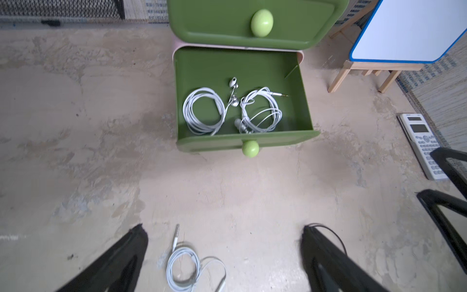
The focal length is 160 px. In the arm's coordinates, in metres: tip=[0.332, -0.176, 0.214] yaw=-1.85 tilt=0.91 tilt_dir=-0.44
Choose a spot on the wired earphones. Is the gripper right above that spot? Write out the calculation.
Wired earphones: at (261, 111)
Spot straight below the gripper: (202, 225)
Gap right in the image ≈ 0.083 m
Gap up in the image ≈ 0.163 m
Image right, in the arm's axes = (cos(yaw), sin(yaw)) = (cos(-1.85), sin(-1.85)) = (-0.276, -0.961)
Image up, in the arm's axes = (-sin(yaw), cos(yaw)) = (0.961, -0.276)
Move = gap right * image right + gap up * image up = 0.083 * (-0.276, -0.961) + 0.163 * (0.961, -0.276) = (0.134, -0.125) m
Goal = tip + move = (0.332, -0.176) + (0.134, -0.125) = (0.466, -0.301) m
Distance to move = sqrt(0.134^2 + (-0.125)^2) = 0.183 m
Lined up (within 0.02 m)? 0.183 >= 0.02, so no
